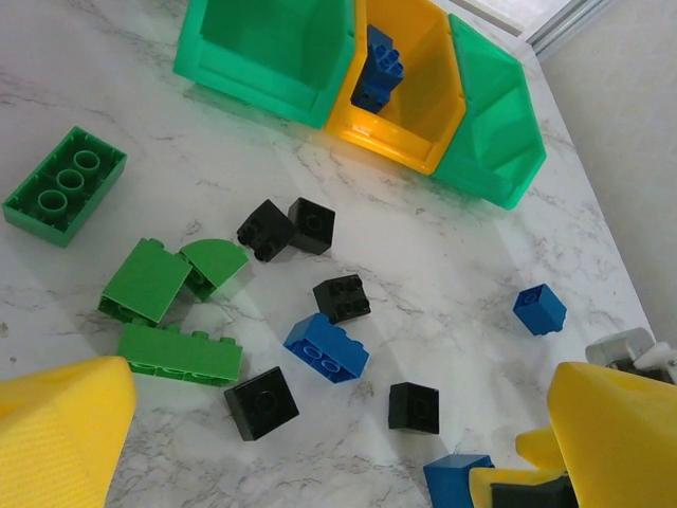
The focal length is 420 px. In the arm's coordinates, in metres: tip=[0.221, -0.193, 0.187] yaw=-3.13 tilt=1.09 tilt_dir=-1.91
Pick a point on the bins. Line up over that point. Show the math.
Bins: pixel (264, 85)
Where the gripper would land: (167, 425)
Offset right in the picture ≈ 0.017 m
Offset up in the picture ≈ 0.237 m
Picture right, in the arm's axes = (cos(yaw), sin(yaw)) = (cos(-3.13), sin(-3.13)) = (-1.000, -0.012)
Picture up, in the arm's axes = (-sin(yaw), cos(yaw)) = (0.012, -1.000)
Move = offset right · picture right + offset up · picture up = 0.017 · (-1.000, -0.012) + 0.237 · (0.012, -1.000) = (-0.014, -0.237) m
Goal = tip + move = (0.221, -0.193) + (-0.014, -0.237) = (0.207, -0.430) m
Length of the move = √((-0.014)² + (-0.237)²) = 0.237 m
Already lined up (within 0.02 m)? 0.237 ≥ 0.02, so no
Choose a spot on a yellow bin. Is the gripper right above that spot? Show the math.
Yellow bin: pixel (428, 101)
Where the gripper would land: (167, 425)
Offset right in the picture ≈ 0.184 m
Offset up in the picture ≈ 0.309 m
Picture right, in the arm's axes = (cos(yaw), sin(yaw)) = (cos(-3.13), sin(-3.13)) = (-1.000, -0.012)
Picture up, in the arm's axes = (-sin(yaw), cos(yaw)) = (0.012, -1.000)
Move = offset right · picture right + offset up · picture up = 0.184 · (-1.000, -0.012) + 0.309 · (0.012, -1.000) = (-0.180, -0.311) m
Goal = tip + move = (0.221, -0.193) + (-0.180, -0.311) = (0.041, -0.504) m
Length of the move = √((-0.180)² + (-0.311)²) = 0.359 m
Lined up (within 0.02 m)? 0.359 ≥ 0.02, so no
